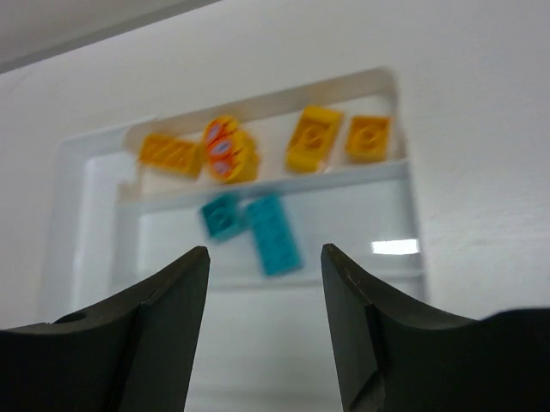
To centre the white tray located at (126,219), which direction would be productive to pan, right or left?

Left.

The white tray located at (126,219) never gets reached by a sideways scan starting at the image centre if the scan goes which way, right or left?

Right.

